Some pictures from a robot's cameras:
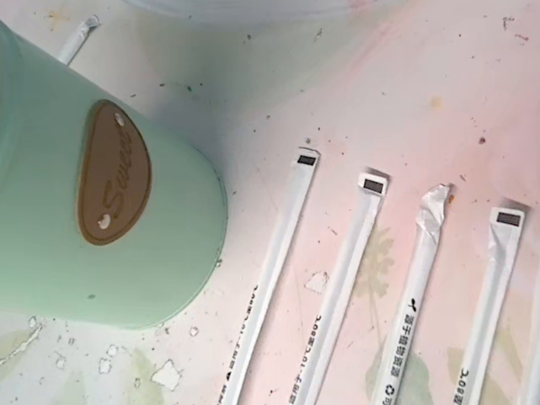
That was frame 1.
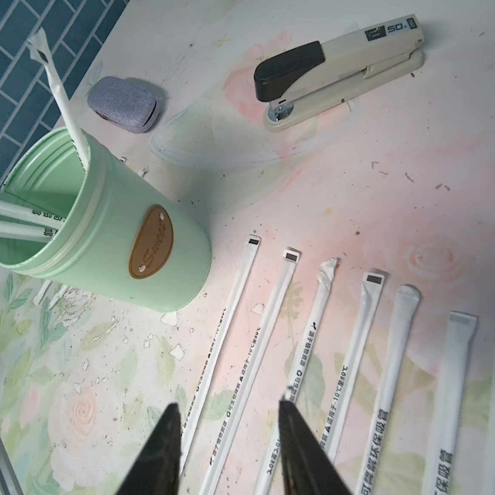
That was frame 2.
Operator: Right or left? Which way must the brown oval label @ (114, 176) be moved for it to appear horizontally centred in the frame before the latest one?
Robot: Right.
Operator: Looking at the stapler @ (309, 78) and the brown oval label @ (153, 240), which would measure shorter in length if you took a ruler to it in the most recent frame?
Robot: The brown oval label.
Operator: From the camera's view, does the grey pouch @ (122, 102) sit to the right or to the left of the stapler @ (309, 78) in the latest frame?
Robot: Left.
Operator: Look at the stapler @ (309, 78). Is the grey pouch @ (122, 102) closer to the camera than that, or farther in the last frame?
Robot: Farther.
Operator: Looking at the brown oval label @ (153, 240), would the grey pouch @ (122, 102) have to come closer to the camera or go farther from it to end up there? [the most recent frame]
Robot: Closer.
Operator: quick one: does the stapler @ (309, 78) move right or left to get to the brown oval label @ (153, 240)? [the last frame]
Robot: Left.
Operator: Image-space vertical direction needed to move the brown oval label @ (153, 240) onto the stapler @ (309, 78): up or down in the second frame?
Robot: Up.
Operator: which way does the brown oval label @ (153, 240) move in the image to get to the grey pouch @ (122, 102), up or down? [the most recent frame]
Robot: Up.
